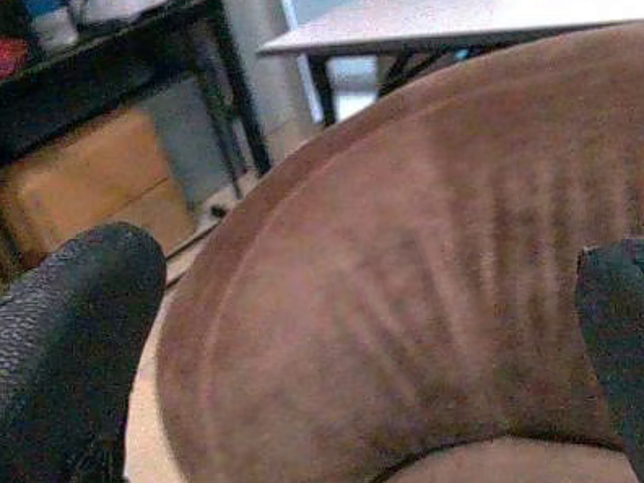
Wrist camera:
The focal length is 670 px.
> How far apart, point to point, are point [568, 366] and point [274, 322] in mm? Tell me briefly.
The distance of point [568, 366] from point [274, 322] is about 279 millimeters.
> I'd like the distance from the camera to point [274, 322]. Give it in mm. Tell me briefly.
Point [274, 322] has a depth from the camera of 613 millimeters.
> What depth does the camera see point [399, 384] at in mm? Tell me briefly.
Point [399, 384] has a depth from the camera of 661 millimeters.
